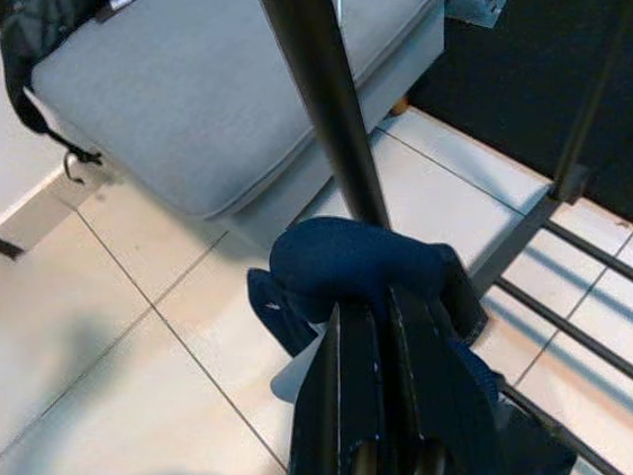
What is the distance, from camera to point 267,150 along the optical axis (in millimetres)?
549

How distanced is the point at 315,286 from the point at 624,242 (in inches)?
30.91

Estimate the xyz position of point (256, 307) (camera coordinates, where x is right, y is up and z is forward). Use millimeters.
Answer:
(-19, -23, 150)

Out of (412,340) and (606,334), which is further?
(606,334)

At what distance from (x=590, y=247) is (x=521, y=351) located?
0.192 meters

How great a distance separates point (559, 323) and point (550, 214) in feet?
0.518

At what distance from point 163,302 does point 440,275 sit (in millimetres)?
864

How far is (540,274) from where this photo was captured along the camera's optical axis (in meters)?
0.726

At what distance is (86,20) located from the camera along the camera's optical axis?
0.706 metres

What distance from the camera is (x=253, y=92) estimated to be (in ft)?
1.882

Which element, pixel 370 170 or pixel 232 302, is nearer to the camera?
pixel 370 170

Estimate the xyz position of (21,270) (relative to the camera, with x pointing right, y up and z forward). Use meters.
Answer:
(-0.637, -0.071, 1.005)

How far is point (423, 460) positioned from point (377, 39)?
61.7 centimetres

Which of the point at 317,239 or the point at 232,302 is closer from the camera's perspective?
the point at 317,239

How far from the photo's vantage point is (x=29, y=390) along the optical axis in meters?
0.896

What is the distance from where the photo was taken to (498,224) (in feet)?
2.612

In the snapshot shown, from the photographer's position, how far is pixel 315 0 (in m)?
0.122

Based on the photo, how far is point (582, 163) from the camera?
0.778 meters

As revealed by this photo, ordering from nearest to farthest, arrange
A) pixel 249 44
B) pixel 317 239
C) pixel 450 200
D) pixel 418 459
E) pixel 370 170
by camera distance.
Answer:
1. pixel 418 459
2. pixel 317 239
3. pixel 370 170
4. pixel 249 44
5. pixel 450 200

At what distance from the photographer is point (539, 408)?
0.657m

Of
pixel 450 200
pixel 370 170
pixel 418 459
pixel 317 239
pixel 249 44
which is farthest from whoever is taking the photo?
pixel 450 200

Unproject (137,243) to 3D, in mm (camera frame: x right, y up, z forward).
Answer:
(-379, -13, 979)

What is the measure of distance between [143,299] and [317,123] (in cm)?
84.9
